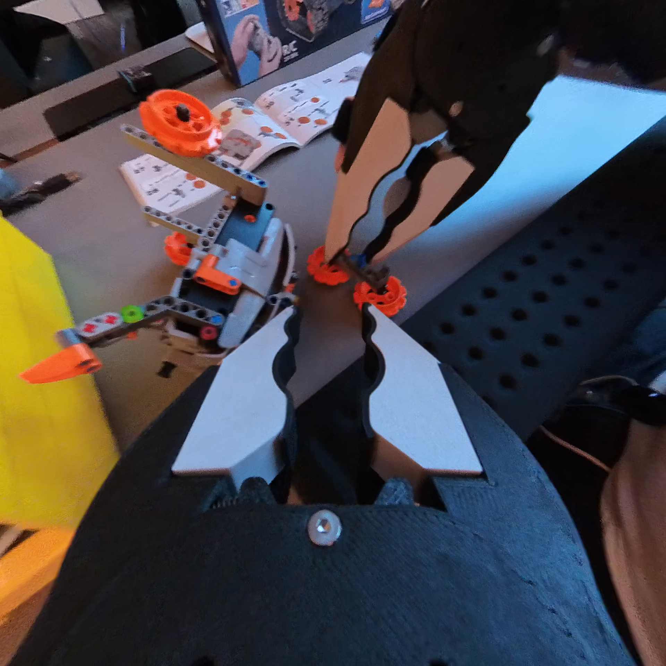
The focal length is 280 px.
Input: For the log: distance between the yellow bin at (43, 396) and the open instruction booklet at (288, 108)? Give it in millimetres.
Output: 381 millimetres
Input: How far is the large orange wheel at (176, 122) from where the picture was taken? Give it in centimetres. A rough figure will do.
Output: 15 centimetres
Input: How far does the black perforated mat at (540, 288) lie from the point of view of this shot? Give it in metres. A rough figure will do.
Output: 0.19 metres
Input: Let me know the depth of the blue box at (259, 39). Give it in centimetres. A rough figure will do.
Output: 37 centimetres
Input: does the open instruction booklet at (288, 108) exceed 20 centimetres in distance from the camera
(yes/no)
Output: yes
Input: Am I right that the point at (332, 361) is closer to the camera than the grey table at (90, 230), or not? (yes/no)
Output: yes
